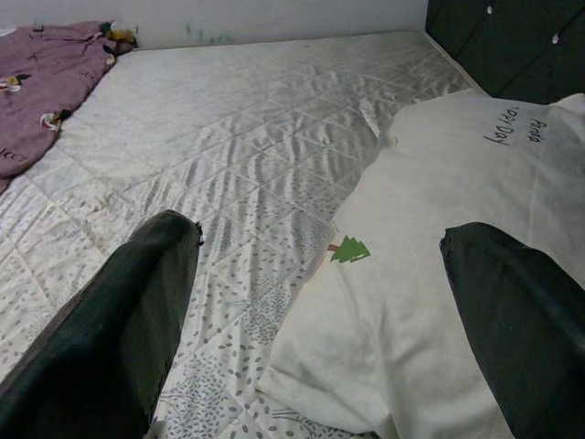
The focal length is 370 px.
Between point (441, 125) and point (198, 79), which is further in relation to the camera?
point (198, 79)

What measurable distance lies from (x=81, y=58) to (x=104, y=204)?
0.765 meters

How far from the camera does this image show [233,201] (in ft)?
2.208

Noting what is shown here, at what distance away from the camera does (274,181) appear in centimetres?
71.0

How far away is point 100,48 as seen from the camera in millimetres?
1232

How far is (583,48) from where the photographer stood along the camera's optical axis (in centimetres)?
61.6

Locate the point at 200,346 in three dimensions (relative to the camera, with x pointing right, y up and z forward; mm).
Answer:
(-112, -160, 467)

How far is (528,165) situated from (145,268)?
476mm

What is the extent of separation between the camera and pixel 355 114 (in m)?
0.880

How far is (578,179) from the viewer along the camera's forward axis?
43.2 centimetres

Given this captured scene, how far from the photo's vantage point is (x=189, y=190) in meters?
0.704

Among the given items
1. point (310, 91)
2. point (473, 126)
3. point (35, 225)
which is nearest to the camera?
point (473, 126)

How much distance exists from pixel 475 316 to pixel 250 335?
41.5cm

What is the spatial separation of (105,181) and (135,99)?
372 millimetres

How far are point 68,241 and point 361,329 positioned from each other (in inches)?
20.67

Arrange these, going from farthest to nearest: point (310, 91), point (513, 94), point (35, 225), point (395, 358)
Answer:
1. point (310, 91)
2. point (513, 94)
3. point (35, 225)
4. point (395, 358)

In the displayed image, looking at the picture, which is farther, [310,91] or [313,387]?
[310,91]

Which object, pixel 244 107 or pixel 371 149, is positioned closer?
pixel 371 149

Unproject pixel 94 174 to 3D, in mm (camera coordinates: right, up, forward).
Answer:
(-402, 90, 768)

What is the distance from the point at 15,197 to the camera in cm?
72.8

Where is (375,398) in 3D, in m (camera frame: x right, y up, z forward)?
(0.075, -0.159, 0.329)

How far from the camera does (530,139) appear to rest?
473 mm

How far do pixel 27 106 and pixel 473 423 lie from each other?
1.163 meters
